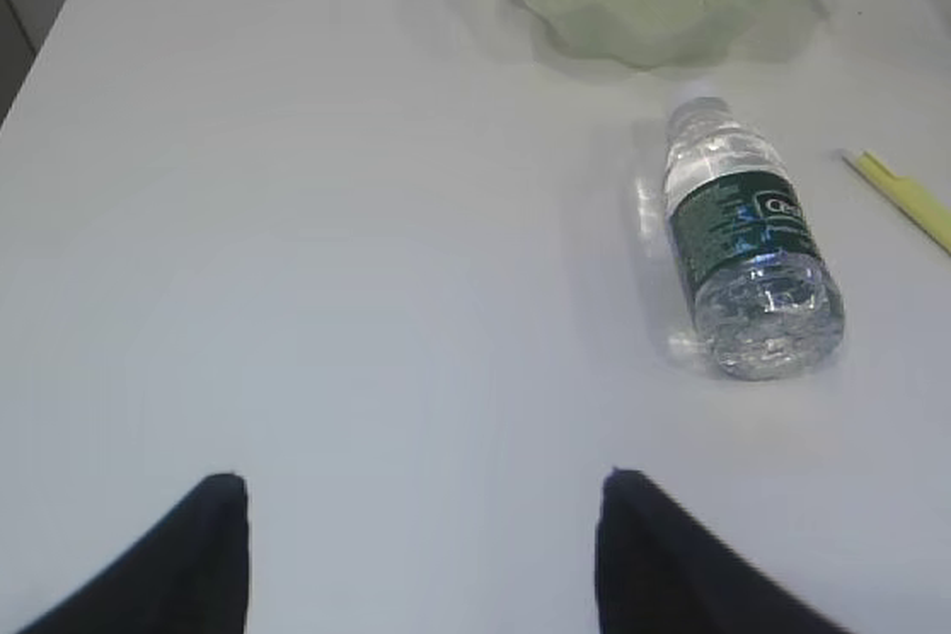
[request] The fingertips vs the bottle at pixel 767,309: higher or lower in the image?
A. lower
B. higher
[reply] A
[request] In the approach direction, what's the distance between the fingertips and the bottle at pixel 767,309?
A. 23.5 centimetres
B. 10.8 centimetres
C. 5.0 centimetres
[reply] A
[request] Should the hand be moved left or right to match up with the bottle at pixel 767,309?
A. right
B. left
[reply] A
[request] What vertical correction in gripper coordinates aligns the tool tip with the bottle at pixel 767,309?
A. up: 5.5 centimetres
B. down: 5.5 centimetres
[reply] B
